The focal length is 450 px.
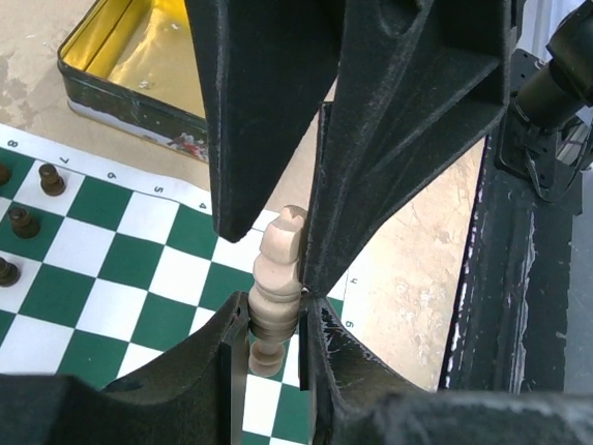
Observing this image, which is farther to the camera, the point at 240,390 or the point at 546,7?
the point at 546,7

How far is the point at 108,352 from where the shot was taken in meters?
0.298

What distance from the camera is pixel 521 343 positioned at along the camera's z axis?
389mm

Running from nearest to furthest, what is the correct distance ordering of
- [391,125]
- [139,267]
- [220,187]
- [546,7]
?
1. [391,125]
2. [220,187]
3. [139,267]
4. [546,7]

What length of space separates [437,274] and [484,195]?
11.4 cm

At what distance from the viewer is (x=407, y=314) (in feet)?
1.238

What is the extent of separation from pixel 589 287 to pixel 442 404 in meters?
0.501

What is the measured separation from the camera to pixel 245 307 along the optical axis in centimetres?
12.9

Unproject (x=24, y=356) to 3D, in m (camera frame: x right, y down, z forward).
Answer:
(-0.173, 0.085, 0.283)

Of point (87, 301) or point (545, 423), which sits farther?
point (87, 301)

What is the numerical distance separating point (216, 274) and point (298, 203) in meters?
0.098

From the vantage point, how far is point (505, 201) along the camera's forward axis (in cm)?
45.9

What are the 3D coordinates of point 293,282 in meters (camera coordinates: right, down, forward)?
(-0.001, 0.017, 0.125)

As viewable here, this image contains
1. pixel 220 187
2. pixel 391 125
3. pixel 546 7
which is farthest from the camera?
pixel 546 7

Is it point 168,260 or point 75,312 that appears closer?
point 75,312

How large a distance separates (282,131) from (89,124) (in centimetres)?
27.9

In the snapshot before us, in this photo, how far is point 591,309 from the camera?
1.406 ft

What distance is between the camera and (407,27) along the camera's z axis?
0.274 ft

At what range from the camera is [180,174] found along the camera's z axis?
0.369 metres

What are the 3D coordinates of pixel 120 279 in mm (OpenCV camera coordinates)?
(-126, 41, 319)

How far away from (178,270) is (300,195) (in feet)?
0.411

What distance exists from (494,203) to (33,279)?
415 millimetres

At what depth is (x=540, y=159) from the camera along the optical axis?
19.19 inches
